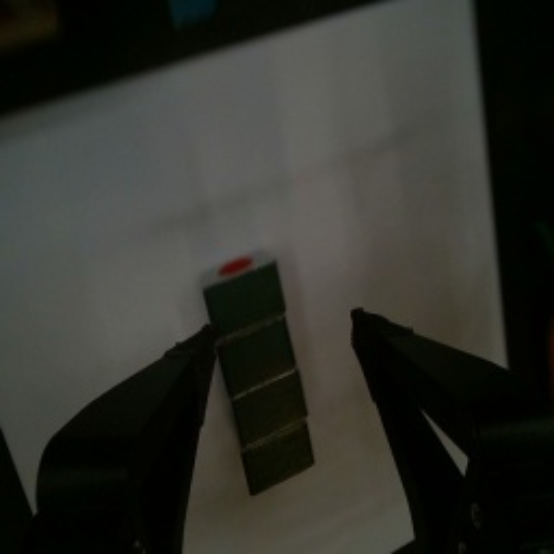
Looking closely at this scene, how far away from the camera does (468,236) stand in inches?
8.03

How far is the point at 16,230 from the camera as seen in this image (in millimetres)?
160

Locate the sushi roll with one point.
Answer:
(254, 375)

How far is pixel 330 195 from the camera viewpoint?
7.23 inches

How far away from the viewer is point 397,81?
18.0cm

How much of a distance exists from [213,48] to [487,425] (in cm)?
15.8

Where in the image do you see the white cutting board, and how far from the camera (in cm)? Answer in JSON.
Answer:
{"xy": [109, 241], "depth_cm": 16.8}

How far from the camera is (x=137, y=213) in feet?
0.549

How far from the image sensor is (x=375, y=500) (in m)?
0.219

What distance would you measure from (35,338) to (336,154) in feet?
0.557

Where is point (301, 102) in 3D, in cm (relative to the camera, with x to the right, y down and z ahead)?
(1.2, -6.7, 17.2)

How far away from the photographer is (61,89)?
0.507 ft

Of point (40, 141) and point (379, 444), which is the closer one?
point (40, 141)

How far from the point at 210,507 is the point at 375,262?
0.479 feet

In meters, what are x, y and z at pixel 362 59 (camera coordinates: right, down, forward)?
(0.044, -0.085, 0.174)

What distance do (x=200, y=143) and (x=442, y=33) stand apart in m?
0.136

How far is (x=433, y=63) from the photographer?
0.595 feet
